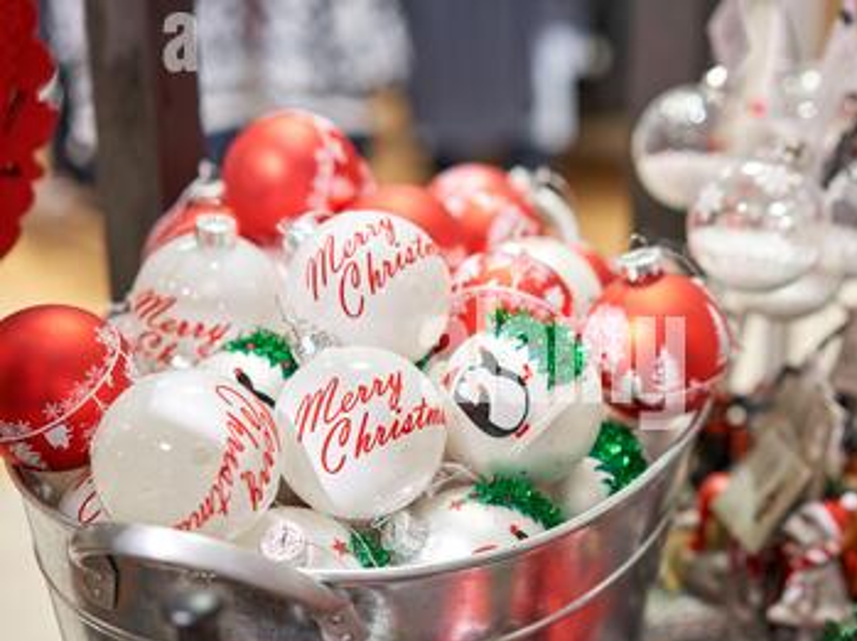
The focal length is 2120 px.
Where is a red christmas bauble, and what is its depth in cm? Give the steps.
Location: (656, 337)
Endpoints: (637, 251), (676, 413)
Span in pixels = √((676 - 637)² + (413 - 251)²) = 167 px
Actual span ≈ 8.5 cm
Distance from the camera = focal length × actual span / span in pixels = 2120 × 8.5 / 167 = 107.9 cm
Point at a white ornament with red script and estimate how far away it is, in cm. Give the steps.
Location: (187, 455)
Endpoints: (94, 445), (281, 462)
Span in pixels = √((281 - 94)² + (462 - 445)²) = 188 px
Actual span ≈ 8.2 cm
Distance from the camera = focal length × actual span / span in pixels = 2120 × 8.2 / 188 = 92.5 cm
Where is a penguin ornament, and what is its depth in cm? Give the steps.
Location: (521, 399)
Endpoints: (497, 315), (543, 480)
Span in pixels = √((543 - 497)² + (480 - 315)²) = 171 px
Actual span ≈ 8.2 cm
Distance from the camera = focal length × actual span / span in pixels = 2120 × 8.2 / 171 = 101.7 cm
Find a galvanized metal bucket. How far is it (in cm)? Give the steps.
Location: (384, 620)
Endpoints: (55, 610), (639, 615)
Span in pixels = √((639 - 55)² + (615 - 610)²) = 584 px
Actual span ≈ 26.9 cm
Distance from the camera = focal length × actual span / span in pixels = 2120 × 26.9 / 584 = 97.7 cm
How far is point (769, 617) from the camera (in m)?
1.259
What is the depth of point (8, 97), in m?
1.054
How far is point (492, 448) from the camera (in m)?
1.020
